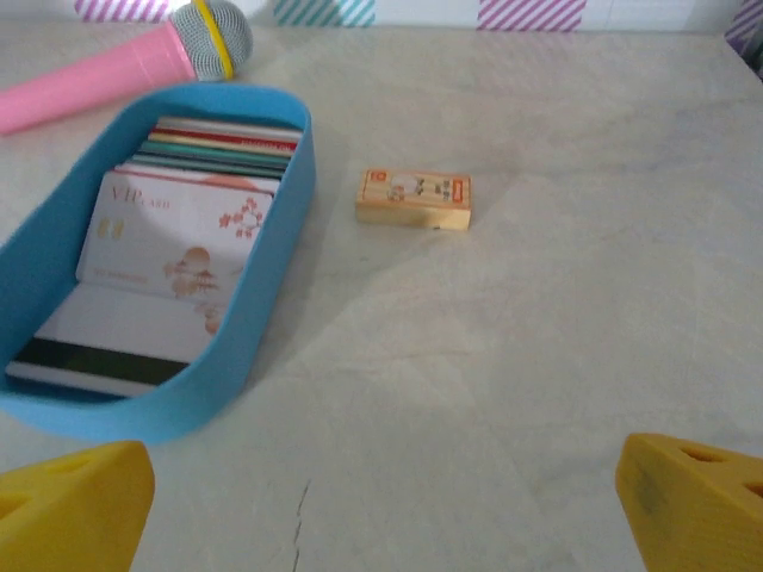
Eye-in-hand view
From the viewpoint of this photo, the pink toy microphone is 0.31 metres away.
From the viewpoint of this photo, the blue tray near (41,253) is 0.20 metres away.
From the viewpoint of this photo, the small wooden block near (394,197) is 0.25 metres away.
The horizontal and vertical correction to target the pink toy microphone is 0.12 metres left and 0.08 metres up.
